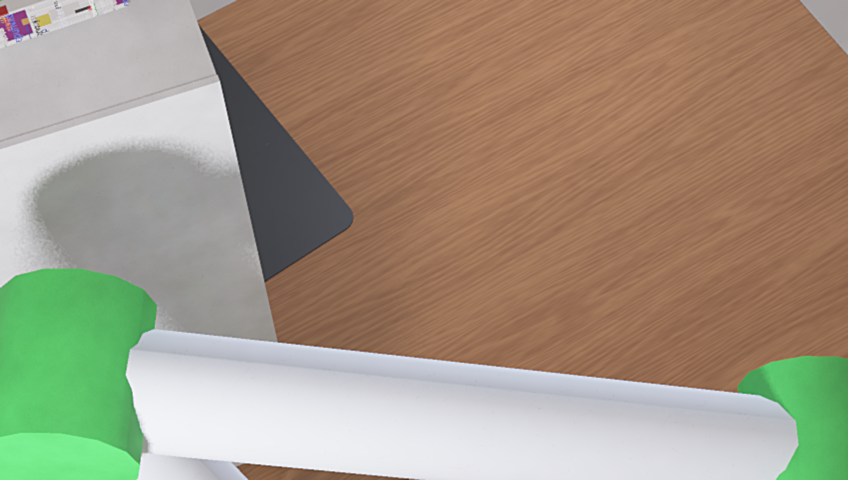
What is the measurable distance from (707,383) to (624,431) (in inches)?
24.10

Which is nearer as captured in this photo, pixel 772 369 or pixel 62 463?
pixel 62 463

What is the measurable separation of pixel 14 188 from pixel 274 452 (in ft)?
0.87

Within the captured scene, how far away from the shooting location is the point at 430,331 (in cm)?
192.8

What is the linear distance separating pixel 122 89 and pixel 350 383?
0.840ft

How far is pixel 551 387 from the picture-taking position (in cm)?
130.1

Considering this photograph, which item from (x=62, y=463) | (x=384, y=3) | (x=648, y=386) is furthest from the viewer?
(x=384, y=3)

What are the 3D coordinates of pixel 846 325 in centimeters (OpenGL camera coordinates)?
(42.3, -8.6, -191.8)

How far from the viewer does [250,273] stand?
154.6 centimetres

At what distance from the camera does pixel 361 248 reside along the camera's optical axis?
6.480 ft

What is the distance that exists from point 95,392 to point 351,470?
188 mm

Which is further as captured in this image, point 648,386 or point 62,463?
point 648,386

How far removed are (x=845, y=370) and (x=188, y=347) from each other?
46.4 centimetres

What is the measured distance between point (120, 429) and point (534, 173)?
2.912ft

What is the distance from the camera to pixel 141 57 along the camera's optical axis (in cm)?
131.6

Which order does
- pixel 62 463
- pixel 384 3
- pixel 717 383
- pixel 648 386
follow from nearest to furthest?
pixel 62 463 → pixel 648 386 → pixel 717 383 → pixel 384 3

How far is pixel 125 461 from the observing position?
1213 millimetres

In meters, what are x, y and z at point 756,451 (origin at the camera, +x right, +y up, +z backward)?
(0.229, -0.146, -1.319)

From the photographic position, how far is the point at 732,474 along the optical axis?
4.323 feet

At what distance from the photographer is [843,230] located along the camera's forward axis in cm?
196.9

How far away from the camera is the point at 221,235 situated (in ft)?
4.85

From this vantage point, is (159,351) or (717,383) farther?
(717,383)

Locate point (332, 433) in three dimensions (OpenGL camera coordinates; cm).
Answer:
(-6.0, -12.6, -125.1)
